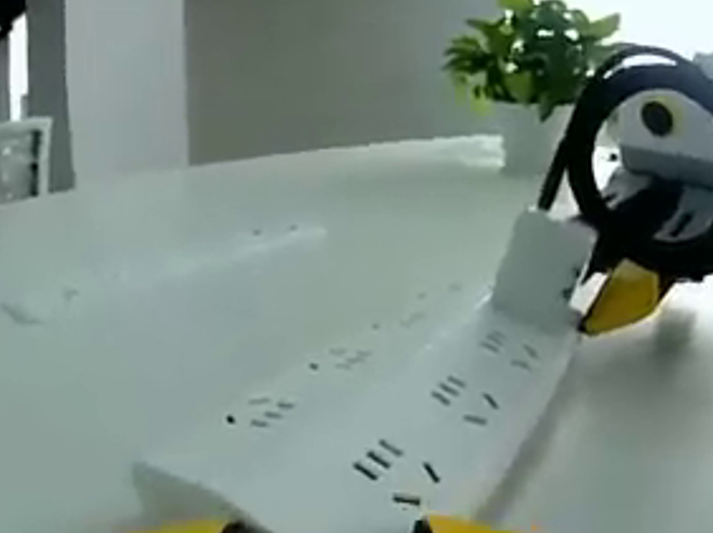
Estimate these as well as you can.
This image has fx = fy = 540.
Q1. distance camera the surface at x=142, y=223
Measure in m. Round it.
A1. Approximately 0.56 m

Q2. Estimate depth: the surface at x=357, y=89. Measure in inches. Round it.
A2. Approximately 109 in

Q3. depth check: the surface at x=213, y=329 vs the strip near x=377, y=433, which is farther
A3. The surface at x=213, y=329

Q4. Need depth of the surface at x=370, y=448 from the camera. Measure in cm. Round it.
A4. Approximately 13 cm

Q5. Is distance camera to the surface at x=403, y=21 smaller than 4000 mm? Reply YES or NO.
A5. YES

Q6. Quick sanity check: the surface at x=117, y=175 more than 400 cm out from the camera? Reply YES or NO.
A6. NO

